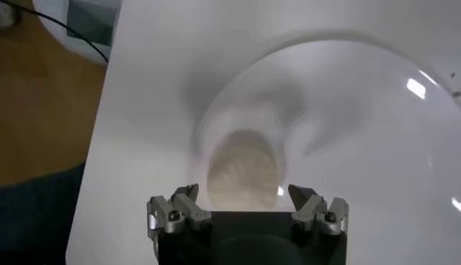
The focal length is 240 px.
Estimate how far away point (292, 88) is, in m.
0.267
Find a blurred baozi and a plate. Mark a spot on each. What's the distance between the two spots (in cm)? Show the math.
Blurred baozi: pixel (243, 165), depth ~ 27.0 cm
Plate: pixel (361, 129), depth ~ 27.2 cm
Gap in the image plane ~ 14.4 cm
Depth gap = 27.2 - 27.0 = 0.2 cm
Total distance = sqrt(gap in the image plane**2 + depth gap**2) = sqrt(14.4**2 + 0.2**2) = 14.4 cm
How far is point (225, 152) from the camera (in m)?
0.271
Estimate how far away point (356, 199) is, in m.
0.279
